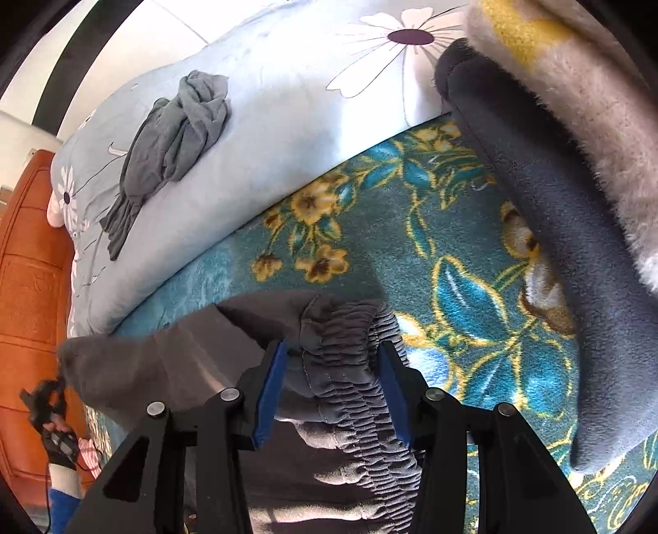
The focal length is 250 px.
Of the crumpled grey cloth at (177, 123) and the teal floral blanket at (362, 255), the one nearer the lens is the teal floral blanket.
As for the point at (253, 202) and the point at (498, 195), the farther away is the point at (253, 202).
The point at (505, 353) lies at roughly 11.6 cm from the camera.
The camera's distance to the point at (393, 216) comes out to 16.6 cm.
